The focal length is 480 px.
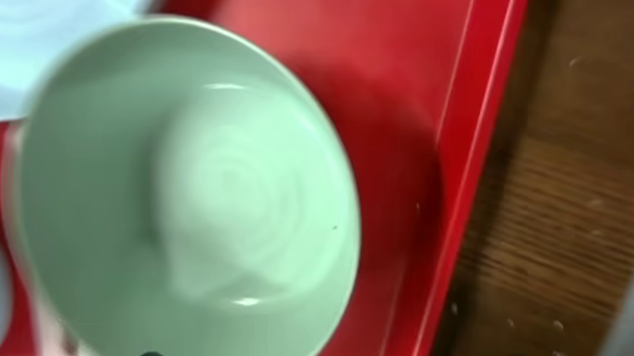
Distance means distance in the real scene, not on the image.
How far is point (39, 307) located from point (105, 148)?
10.5 cm

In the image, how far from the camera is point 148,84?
0.168 meters

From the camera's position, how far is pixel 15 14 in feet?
0.692

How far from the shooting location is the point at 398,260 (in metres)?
0.179

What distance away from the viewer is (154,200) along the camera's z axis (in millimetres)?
196

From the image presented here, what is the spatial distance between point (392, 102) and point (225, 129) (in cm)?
6.4

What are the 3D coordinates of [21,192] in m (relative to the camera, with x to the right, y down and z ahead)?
(-0.099, 0.005, 0.163)

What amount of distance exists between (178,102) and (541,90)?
0.420 ft

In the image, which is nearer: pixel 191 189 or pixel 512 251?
pixel 512 251

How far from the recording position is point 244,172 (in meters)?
0.187

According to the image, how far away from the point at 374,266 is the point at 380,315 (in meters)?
0.020

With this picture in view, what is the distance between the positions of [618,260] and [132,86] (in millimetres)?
177

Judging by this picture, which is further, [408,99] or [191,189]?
[191,189]

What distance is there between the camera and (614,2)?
0.495ft

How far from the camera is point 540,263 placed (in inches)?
6.58

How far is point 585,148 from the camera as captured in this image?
0.158 metres

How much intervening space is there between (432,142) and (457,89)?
0.020m

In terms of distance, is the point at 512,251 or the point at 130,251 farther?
the point at 130,251

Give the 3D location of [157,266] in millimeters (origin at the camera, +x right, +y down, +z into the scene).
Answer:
(-65, 36, 197)

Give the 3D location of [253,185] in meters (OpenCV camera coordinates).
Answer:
(-0.024, 0.003, 0.187)

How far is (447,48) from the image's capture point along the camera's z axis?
0.541ft
